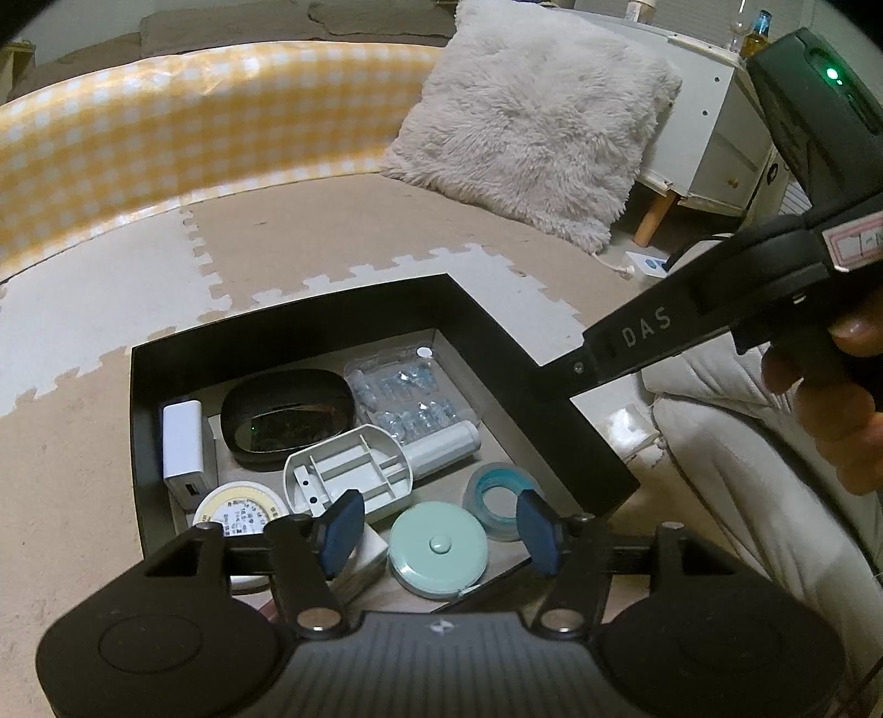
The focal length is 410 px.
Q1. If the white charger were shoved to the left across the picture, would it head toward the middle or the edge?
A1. the edge

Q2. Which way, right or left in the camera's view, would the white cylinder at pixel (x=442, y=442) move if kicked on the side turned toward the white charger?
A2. right

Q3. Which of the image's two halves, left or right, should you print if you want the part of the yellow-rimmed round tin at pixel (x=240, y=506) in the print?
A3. left

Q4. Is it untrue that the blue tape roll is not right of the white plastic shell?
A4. yes

